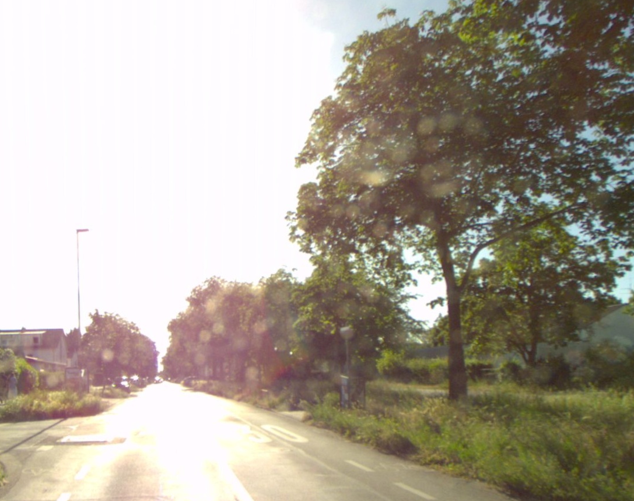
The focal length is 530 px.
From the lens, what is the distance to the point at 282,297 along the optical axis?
3091cm

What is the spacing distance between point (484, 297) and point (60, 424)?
20002 millimetres

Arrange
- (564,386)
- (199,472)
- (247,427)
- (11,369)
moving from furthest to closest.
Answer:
(11,369)
(564,386)
(247,427)
(199,472)

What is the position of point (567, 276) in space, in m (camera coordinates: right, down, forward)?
(10.33, 1.48, 27.86)

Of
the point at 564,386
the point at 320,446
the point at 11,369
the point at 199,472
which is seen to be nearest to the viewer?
the point at 199,472

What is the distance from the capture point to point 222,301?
132 feet

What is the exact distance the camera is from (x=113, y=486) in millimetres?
6891

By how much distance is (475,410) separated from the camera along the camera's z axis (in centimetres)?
1311

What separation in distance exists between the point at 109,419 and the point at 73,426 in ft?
6.77

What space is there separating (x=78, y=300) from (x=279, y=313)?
1204cm

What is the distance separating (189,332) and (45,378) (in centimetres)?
2395

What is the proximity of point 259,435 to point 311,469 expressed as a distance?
4.83 metres

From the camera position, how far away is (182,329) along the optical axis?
60981mm

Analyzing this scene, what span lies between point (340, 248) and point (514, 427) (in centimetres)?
721

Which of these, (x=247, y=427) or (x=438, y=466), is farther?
(x=247, y=427)

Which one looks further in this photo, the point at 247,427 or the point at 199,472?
the point at 247,427

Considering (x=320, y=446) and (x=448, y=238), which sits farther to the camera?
(x=448, y=238)

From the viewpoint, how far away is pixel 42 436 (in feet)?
40.6

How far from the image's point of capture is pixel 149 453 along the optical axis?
993 centimetres

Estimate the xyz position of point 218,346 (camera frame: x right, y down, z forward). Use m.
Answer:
(-10.33, 9.74, 55.77)

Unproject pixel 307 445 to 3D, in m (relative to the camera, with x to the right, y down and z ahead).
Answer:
(-0.19, 4.26, 11.71)

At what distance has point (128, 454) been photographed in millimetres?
9826

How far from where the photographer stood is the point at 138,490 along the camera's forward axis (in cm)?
679
